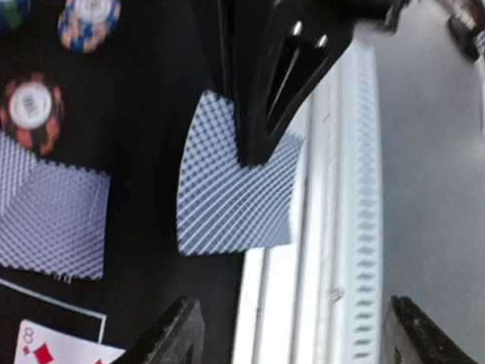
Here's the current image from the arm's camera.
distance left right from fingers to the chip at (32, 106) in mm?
150 to the left
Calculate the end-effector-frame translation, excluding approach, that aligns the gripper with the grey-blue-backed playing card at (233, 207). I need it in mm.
27 to the left; 0 up
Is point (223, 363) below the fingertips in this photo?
yes
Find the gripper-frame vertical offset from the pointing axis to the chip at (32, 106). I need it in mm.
41 up
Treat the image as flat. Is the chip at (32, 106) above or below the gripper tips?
above
